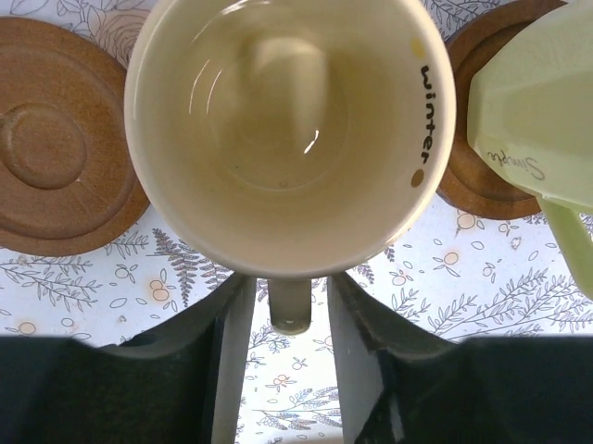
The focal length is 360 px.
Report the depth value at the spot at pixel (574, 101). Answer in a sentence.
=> From the lens, the spot at pixel (574, 101) is about 10.5 cm away.
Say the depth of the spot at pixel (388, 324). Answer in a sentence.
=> In camera coordinates, the spot at pixel (388, 324) has a depth of 8.6 cm.
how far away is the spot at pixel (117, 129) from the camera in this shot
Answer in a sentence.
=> The photo places the spot at pixel (117, 129) at a depth of 17.0 cm.
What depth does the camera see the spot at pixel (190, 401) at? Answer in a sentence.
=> From the look of it, the spot at pixel (190, 401) is 6.1 cm from the camera.
